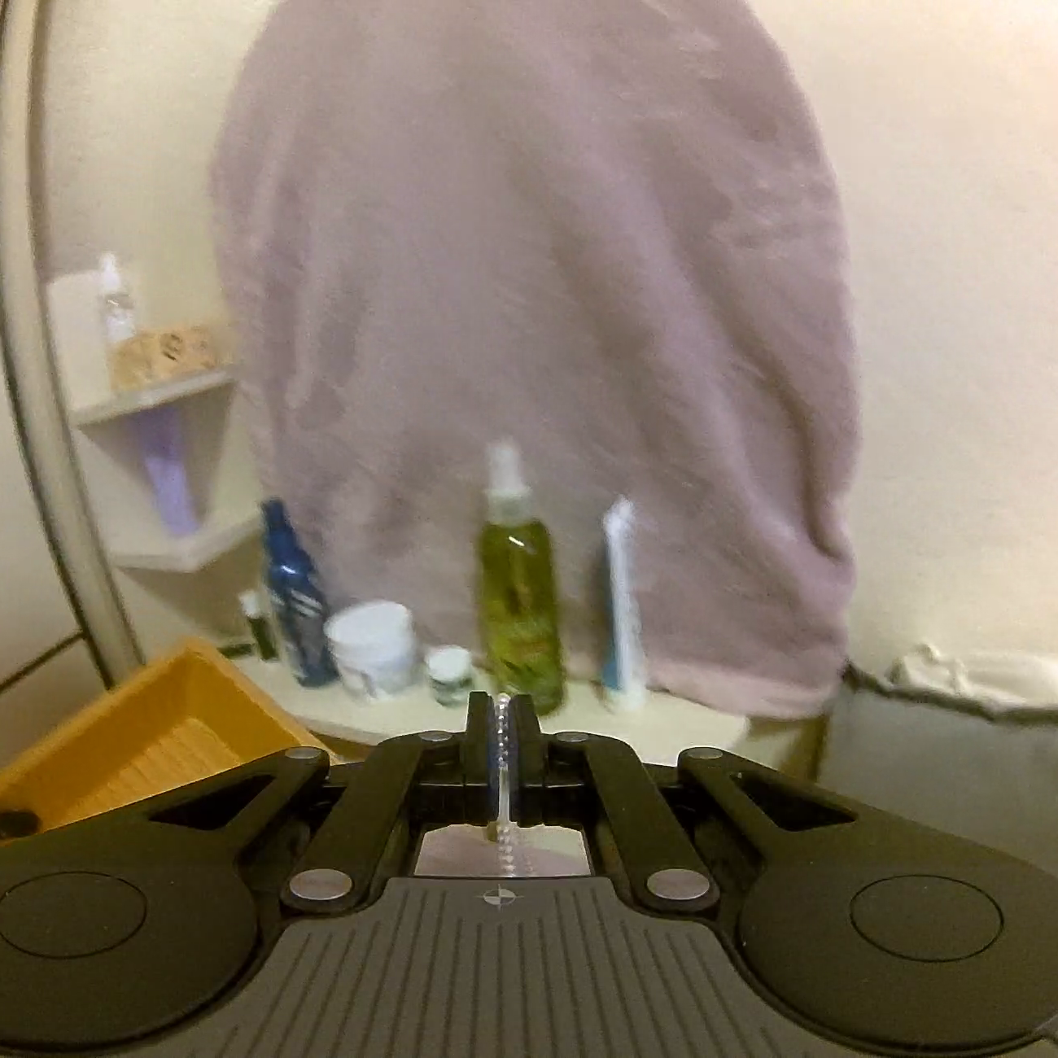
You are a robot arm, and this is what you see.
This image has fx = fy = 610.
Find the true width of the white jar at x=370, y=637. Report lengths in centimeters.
approx. 6.0 cm
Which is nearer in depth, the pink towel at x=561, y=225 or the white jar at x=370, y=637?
the pink towel
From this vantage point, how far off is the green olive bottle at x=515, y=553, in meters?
approx. 0.350 m
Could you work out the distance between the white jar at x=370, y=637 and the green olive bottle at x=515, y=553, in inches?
approx. 5.0 in
